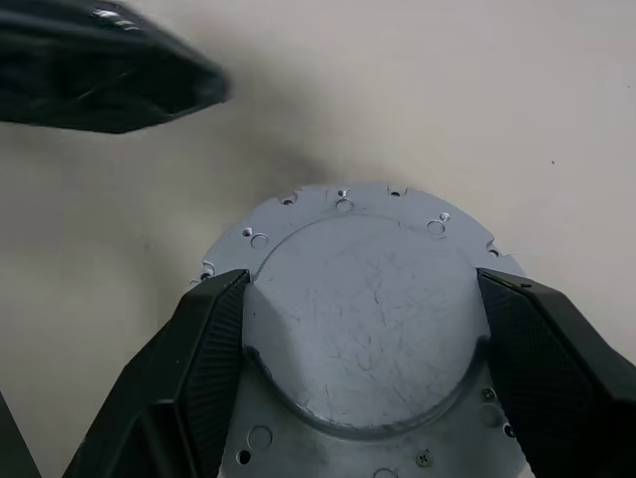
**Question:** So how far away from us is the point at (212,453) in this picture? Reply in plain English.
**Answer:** The point at (212,453) lies at roughly 6.8 cm from the camera.

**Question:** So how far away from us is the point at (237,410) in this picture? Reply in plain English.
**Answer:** The point at (237,410) lies at roughly 8.2 cm from the camera.

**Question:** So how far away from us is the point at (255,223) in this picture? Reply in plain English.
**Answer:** The point at (255,223) lies at roughly 10.9 cm from the camera.

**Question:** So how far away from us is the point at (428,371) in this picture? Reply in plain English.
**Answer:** The point at (428,371) lies at roughly 8.3 cm from the camera.

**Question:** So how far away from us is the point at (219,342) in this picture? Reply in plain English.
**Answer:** The point at (219,342) lies at roughly 7.2 cm from the camera.

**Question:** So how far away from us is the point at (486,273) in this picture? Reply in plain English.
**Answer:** The point at (486,273) lies at roughly 9.3 cm from the camera.

